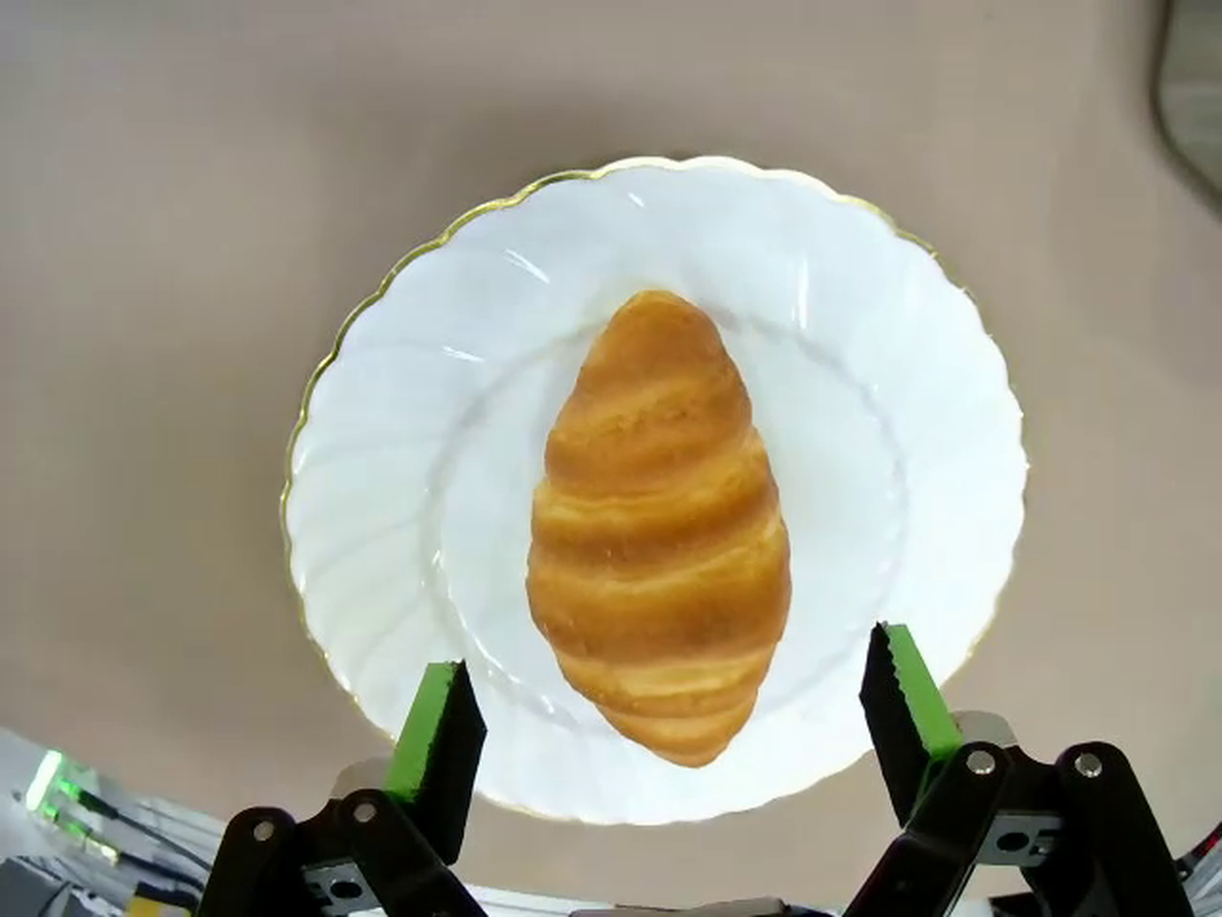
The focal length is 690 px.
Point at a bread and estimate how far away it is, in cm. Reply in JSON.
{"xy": [657, 528], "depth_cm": 15.8}
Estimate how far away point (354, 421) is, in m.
0.172
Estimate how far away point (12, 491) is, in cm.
18.4
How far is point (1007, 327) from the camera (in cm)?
18.5
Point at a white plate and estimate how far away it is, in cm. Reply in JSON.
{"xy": [380, 402], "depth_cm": 17.1}
